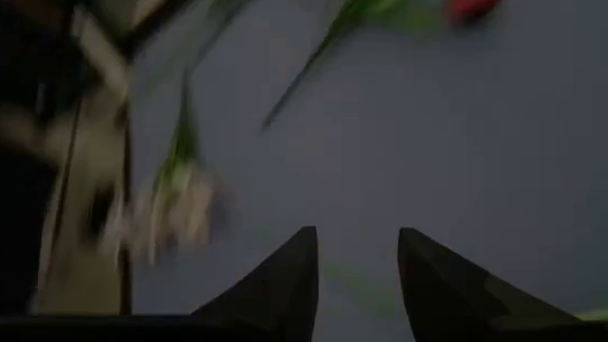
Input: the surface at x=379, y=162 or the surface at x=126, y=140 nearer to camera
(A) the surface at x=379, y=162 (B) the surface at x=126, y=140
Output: (A)
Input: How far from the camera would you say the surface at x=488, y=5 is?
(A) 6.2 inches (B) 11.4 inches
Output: (B)
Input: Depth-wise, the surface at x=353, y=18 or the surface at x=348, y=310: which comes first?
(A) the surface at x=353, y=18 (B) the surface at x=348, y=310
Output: (B)
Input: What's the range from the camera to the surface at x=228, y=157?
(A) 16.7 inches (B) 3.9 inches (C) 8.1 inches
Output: (A)
